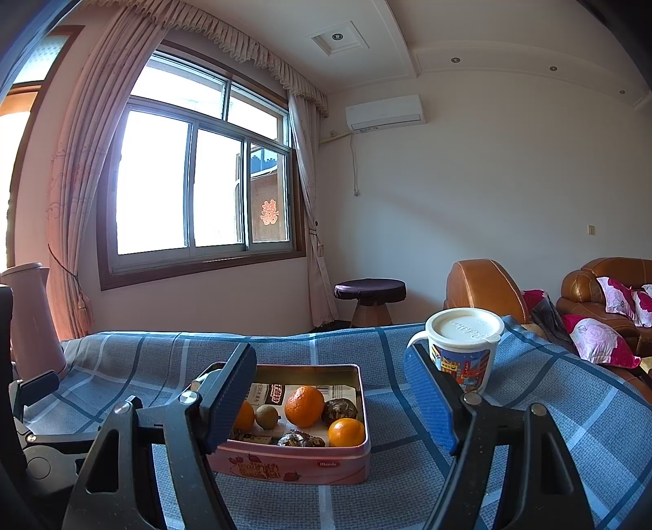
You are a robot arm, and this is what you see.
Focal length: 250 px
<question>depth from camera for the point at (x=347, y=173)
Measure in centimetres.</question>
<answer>245.4</answer>
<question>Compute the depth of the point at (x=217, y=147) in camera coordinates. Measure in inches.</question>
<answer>60.2</answer>
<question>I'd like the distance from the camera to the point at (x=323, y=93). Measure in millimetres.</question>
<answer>2330</answer>
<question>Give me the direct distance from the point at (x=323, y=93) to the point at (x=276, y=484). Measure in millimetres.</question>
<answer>3208</answer>
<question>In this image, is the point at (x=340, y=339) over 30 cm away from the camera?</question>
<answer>Yes.</answer>
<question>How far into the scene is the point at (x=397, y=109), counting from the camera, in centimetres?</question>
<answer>199.5</answer>
